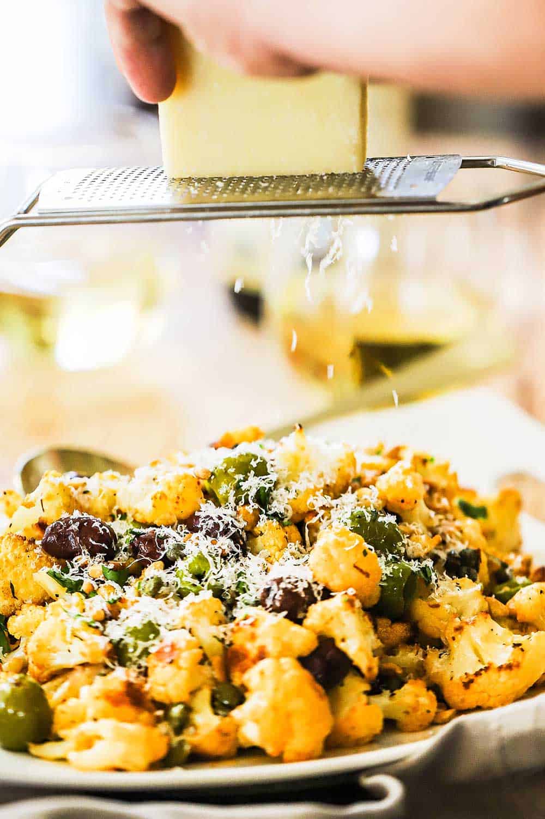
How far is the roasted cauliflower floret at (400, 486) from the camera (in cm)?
80.4
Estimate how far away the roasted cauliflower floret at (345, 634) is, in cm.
73.7
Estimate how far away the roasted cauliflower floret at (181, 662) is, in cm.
73.2
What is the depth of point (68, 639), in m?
0.746
